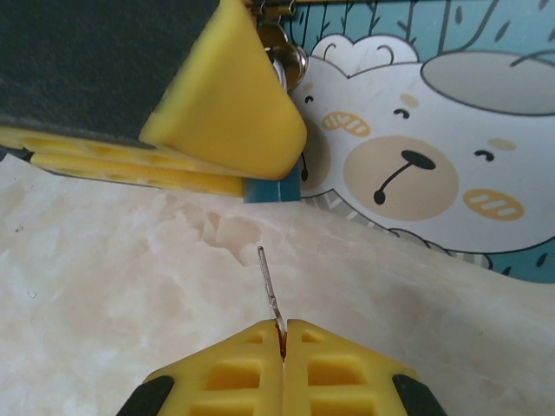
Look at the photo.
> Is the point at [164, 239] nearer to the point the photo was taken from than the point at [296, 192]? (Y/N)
N
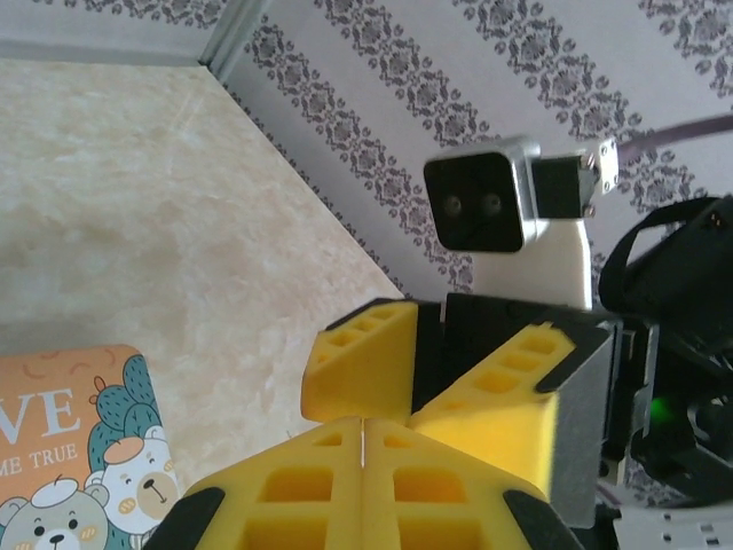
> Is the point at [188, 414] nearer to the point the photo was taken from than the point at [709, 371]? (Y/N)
N
